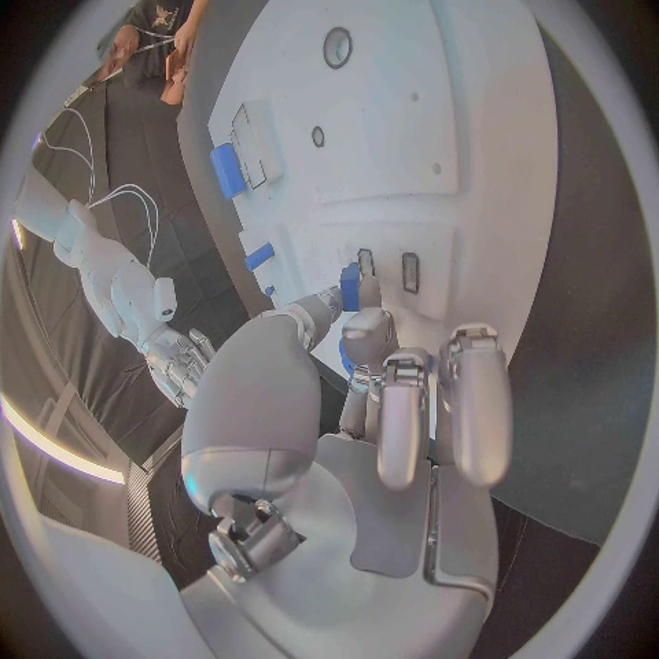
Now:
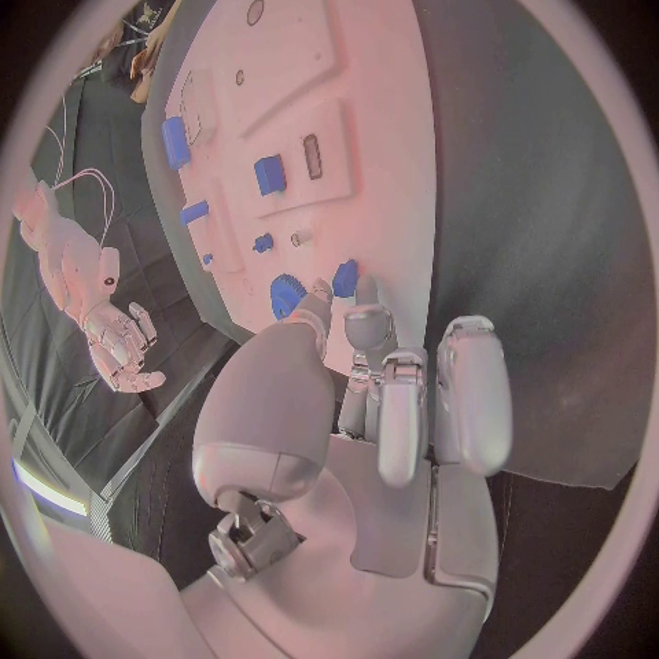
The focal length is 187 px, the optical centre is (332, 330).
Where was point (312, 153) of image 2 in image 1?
[410, 269]
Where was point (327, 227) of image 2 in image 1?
[411, 324]
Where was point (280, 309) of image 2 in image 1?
[351, 364]
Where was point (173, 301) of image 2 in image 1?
[219, 291]
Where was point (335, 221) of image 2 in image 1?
[421, 324]
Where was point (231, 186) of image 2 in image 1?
[301, 239]
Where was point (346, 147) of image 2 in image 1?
[449, 281]
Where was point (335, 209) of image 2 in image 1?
[423, 316]
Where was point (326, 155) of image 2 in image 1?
[426, 279]
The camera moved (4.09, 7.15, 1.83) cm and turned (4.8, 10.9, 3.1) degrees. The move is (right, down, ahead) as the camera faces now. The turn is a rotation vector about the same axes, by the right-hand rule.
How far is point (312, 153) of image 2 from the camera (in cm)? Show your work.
Same point in image 1: (410, 269)
Lens distortion: too large to triangulate
Depth by eye ≈ 10.5 cm
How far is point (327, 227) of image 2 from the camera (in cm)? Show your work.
Same point in image 1: (411, 324)
Lens distortion: too large to triangulate
Depth by eye ≈ 14.0 cm
